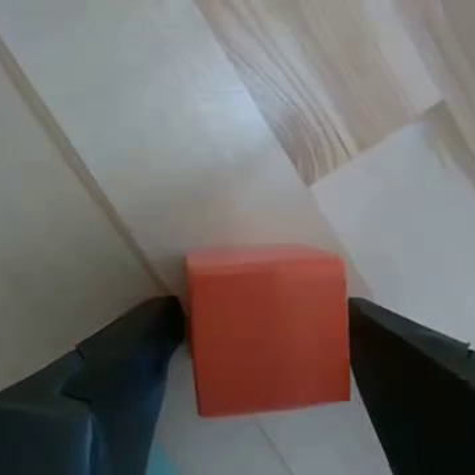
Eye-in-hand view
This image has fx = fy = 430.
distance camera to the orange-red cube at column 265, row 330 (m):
0.084
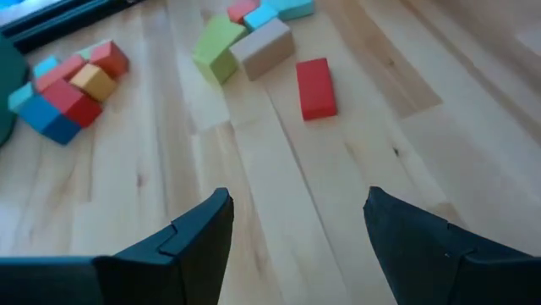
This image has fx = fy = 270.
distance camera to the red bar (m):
0.249
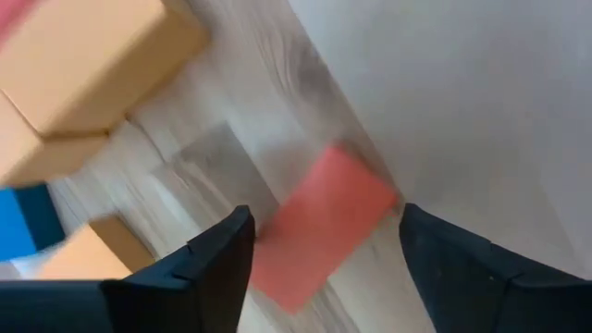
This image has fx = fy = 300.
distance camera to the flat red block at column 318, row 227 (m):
0.108
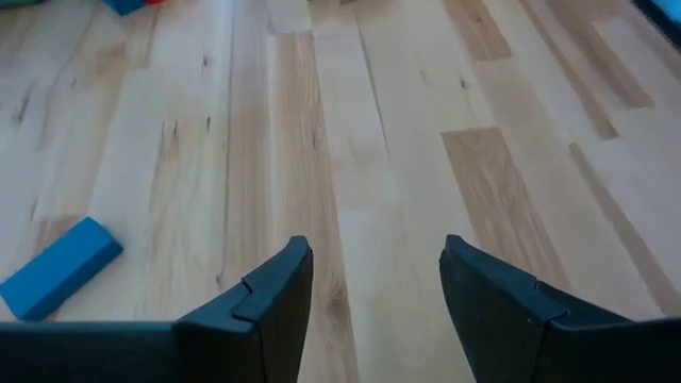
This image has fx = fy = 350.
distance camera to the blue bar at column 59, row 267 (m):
0.207
